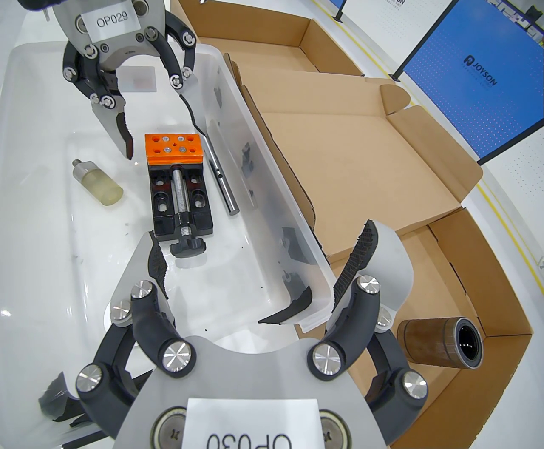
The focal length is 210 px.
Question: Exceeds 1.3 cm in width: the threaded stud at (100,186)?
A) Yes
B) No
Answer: A)

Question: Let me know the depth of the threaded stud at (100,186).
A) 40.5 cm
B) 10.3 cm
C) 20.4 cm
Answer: C)

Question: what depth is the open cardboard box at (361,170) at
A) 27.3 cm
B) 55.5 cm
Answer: A)

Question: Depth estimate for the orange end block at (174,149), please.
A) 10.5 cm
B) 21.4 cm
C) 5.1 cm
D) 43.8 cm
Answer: B)

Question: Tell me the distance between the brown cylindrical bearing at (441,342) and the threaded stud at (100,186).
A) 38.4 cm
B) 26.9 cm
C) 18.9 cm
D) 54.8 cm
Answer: A)

